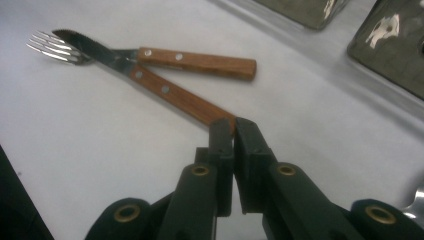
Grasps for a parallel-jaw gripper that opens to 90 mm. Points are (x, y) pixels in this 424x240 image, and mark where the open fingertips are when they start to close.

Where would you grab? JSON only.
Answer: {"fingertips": [[122, 96], [148, 44]]}

